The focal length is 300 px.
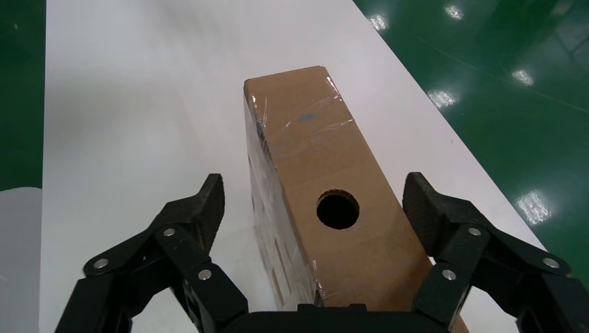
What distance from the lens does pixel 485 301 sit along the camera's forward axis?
336mm

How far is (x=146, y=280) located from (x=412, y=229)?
0.103m

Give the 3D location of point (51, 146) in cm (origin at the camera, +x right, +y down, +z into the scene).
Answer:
(-33.6, -3.3, 41.0)

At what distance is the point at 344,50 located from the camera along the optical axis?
525 millimetres

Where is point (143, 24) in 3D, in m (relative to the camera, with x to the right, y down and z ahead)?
(-0.273, -0.260, 0.536)

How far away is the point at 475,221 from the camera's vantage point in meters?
0.109

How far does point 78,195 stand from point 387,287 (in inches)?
15.99

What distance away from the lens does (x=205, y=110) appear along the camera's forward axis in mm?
449

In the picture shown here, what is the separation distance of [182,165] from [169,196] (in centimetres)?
4.6

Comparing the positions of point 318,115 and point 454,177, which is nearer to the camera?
point 318,115

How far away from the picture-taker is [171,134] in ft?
1.400

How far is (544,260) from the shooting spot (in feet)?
0.304

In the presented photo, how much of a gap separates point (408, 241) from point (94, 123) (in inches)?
18.27

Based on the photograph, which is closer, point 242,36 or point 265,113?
point 265,113

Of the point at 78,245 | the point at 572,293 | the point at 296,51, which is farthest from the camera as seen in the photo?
the point at 296,51

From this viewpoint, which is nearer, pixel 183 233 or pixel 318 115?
pixel 183 233

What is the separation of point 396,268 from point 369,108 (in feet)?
1.234

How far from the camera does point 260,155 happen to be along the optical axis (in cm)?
16.7

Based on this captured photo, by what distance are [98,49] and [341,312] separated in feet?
1.962

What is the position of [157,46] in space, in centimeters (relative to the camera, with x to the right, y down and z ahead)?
(-23.7, -21.1, 51.2)

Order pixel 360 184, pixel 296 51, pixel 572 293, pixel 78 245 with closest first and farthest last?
pixel 572 293 → pixel 360 184 → pixel 78 245 → pixel 296 51

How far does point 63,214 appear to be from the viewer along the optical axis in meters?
0.366

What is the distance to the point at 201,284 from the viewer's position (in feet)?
0.265
